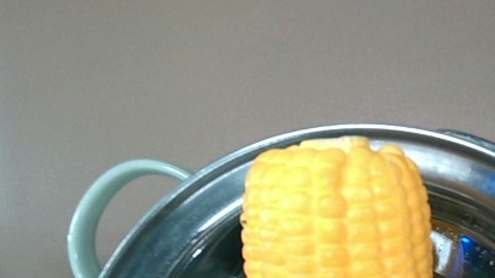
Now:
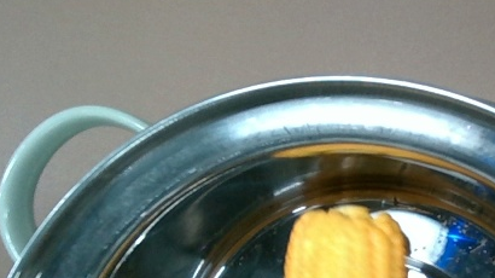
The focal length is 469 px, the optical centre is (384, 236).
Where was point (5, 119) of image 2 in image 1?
[47, 165]
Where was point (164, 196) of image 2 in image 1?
[205, 230]
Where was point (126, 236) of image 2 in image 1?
[176, 264]
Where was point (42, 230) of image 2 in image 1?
[110, 265]
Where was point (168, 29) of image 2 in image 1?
[186, 74]
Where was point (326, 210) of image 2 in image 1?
moved
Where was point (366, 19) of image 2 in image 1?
[362, 53]
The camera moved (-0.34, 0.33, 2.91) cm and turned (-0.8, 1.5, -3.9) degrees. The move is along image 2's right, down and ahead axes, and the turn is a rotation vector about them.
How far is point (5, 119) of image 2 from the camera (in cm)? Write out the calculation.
Match in image 1: (47, 165)
Lens distortion: too large to triangulate
Depth by eye ~ 31.2 cm
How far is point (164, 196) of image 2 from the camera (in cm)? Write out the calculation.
Match in image 1: (205, 230)
Lens distortion: small
Corrected for the turn = (205, 230) rotated by (0.8, -1.5, 3.9) degrees = (192, 211)
Shift in x = 192 - 164 = 28 px
Pixels from centre = 192 - 384 = -192 px
Depth = (focal length * move right - pixels from centre * move ahead) / shift = (469 * (-0.34) - (-192) * 2.91) / 28 = (-159.46 - (-558.72)) / 28 = 399.26 / 28 = 14.3 cm
